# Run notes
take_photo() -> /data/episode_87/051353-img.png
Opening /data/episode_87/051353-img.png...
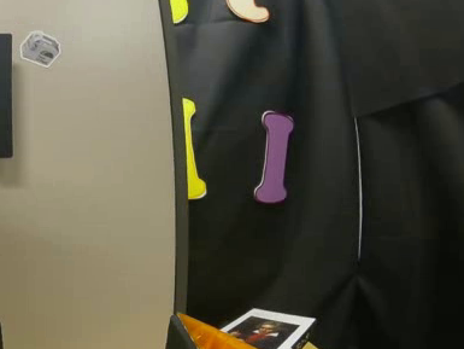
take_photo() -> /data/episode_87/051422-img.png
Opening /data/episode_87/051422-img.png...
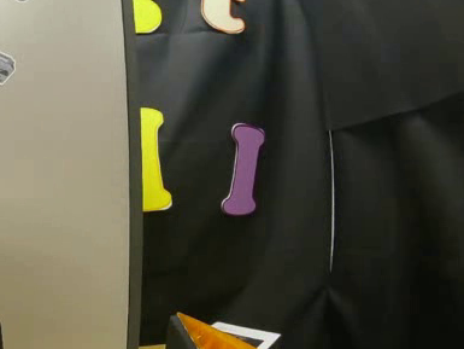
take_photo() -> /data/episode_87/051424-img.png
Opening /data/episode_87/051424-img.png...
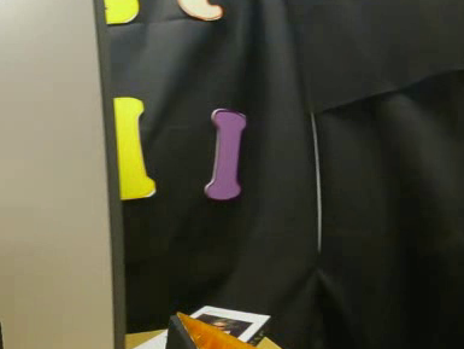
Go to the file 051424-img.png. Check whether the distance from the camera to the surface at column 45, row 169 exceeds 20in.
no
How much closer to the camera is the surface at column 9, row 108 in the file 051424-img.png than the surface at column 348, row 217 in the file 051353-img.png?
31.9in
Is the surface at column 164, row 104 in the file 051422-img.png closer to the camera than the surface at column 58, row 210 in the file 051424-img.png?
no
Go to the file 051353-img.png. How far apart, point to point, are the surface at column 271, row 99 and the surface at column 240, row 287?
24.0in
